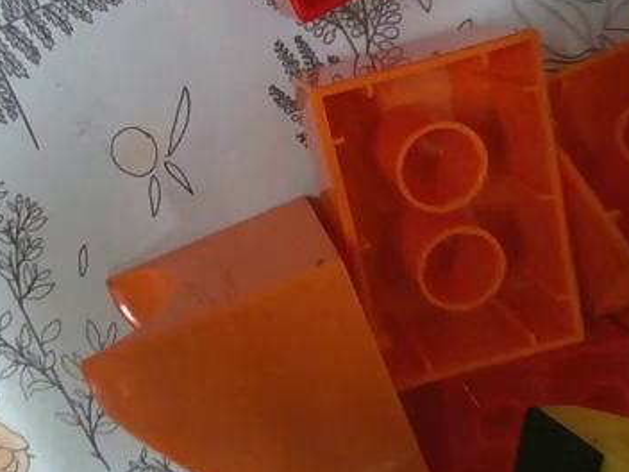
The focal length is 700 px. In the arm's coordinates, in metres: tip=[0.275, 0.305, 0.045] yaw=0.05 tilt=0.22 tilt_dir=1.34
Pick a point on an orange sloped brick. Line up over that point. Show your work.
Orange sloped brick: at (256, 449)
Going straight down, the gripper lands at: (232, 432)
Offset right in the image ≈ 0.004 m
Offset up in the image ≈ -0.002 m
Image right, in the arm's axes = (cos(yaw), sin(yaw)) = (cos(0.05), sin(0.05)) = (0.999, 0.050)
Image up, in the arm's axes = (-sin(yaw), cos(yaw)) = (-0.050, 0.999)
Move = offset right × image right + offset up × image up = 0.004 × (0.999, 0.050) + (-0.002) × (-0.050, 0.999) = (0.004, -0.002) m
New position = tip + move = (0.275, 0.305) + (0.004, -0.002) = (0.279, 0.303) m
Distance to move = √(0.004² + (-0.002)²) = 0.004 m
Already lined up (within 0.02 m)? 0.004 < 0.02, so yes
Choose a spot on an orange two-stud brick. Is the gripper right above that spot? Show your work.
Orange two-stud brick: at (452, 215)
Going straight down, the gripper lands at: (232, 432)
Offset right in the image ≈ 0.033 m
Offset up in the image ≈ 0.027 m
Image right, in the arm's axes = (cos(yaw), sin(yaw)) = (cos(0.05), sin(0.05)) = (0.999, 0.050)
Image up, in the arm's axes = (-sin(yaw), cos(yaw)) = (-0.050, 0.999)
Move = offset right × image right + offset up × image up = 0.033 × (0.999, 0.050) + 0.027 × (-0.050, 0.999) = (0.032, 0.029) m
New position = tip + move = (0.275, 0.305) + (0.032, 0.029) = (0.307, 0.334) m
Distance to move = √(0.032² + 0.029²) = 0.043 m
Lined up (within 0.02 m)? 0.043 ≥ 0.02, so no
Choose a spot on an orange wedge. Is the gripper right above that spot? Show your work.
Orange wedge: at (247, 367)
Going straight down, the gripper lands at: (232, 432)
Offset right in the image ≈ 0.002 m
Offset up in the image ≈ 0.010 m
Image right, in the arm's axes = (cos(yaw), sin(yaw)) = (cos(0.05), sin(0.05)) = (0.999, 0.050)
Image up, in the arm's axes = (-sin(yaw), cos(yaw)) = (-0.050, 0.999)
Move = offset right × image right + offset up × image up = 0.002 × (0.999, 0.050) + 0.010 × (-0.050, 0.999) = (0.001, 0.010) m
New position = tip + move = (0.275, 0.305) + (0.001, 0.010) = (0.276, 0.315) m
Distance to move = √(0.001² + 0.010²) = 0.010 m
Lined up (within 0.02 m)? 0.010 < 0.02, so yes
